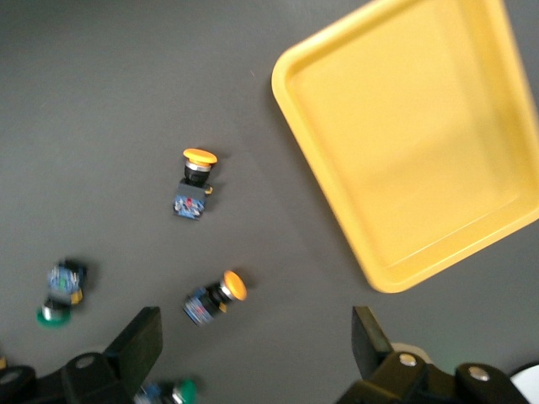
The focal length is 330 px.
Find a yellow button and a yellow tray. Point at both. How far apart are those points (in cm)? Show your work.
Yellow button: pixel (200, 157), depth ≈ 36.4 cm
Yellow tray: pixel (405, 101), depth ≈ 39.3 cm
Difference in the image plane ≈ 25.2 cm
Depth difference = 39.3 - 36.4 = 2.9 cm
Distance = sqrt(difference in the image plane^2 + depth difference^2) = sqrt(25.2^2 + 2.9^2) = 25.4 cm
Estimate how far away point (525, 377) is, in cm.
50.2
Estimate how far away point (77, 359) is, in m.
0.10
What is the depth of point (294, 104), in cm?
37.2
